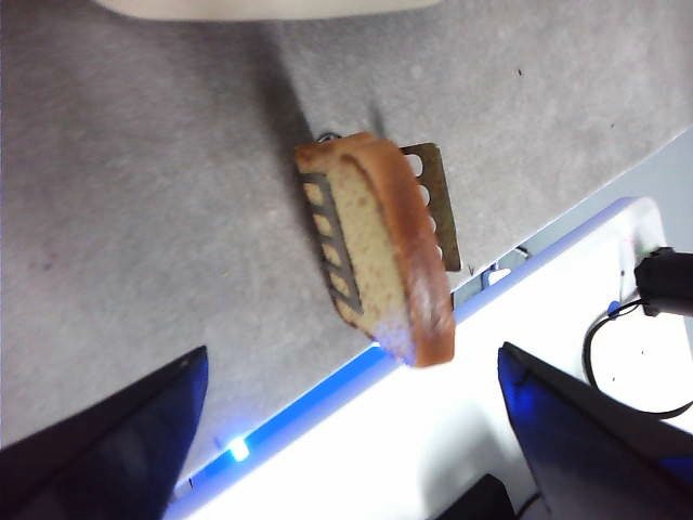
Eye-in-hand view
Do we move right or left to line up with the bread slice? Right, no doubt.
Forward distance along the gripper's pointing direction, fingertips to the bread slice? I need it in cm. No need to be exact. About 9 cm, forward only.
